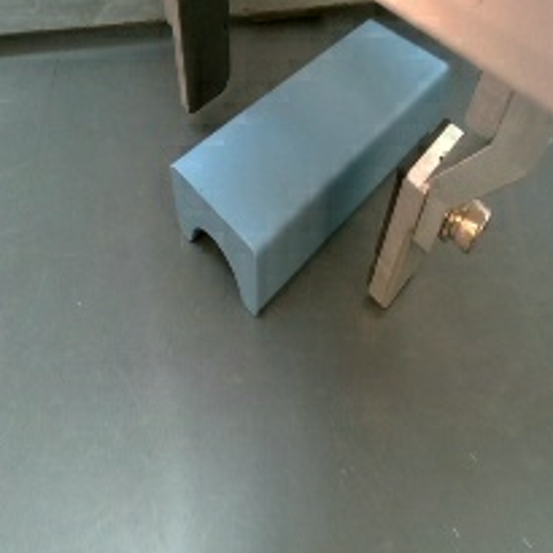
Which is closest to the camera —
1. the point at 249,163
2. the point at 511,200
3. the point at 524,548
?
the point at 524,548

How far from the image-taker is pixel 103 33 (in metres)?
0.196

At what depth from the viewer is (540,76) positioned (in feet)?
0.179

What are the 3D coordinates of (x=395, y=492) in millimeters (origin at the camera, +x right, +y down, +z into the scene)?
(29, 39, 105)

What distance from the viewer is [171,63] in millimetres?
193

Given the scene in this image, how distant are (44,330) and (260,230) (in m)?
0.069

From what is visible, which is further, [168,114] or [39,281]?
[168,114]

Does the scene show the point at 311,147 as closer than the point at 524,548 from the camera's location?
No

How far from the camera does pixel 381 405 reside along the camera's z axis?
4.57 inches

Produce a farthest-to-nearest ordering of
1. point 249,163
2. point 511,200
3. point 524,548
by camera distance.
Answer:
point 511,200
point 249,163
point 524,548

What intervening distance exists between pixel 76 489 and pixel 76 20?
164 mm

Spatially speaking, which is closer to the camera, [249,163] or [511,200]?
[249,163]

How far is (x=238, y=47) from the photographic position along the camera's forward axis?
201 mm

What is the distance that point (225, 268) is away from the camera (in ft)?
0.448

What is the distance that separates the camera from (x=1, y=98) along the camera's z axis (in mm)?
178

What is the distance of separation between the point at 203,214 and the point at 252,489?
0.191 ft

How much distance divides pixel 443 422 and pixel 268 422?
47 millimetres

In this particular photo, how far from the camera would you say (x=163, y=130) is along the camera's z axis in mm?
170

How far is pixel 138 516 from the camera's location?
3.95 inches

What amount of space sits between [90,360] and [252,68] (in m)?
0.124

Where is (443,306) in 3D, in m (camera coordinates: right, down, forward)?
(0.051, 0.007, 0.132)

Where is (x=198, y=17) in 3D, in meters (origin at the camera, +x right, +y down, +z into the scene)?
(-0.026, -0.065, 0.136)

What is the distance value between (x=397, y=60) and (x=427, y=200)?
7.5 centimetres
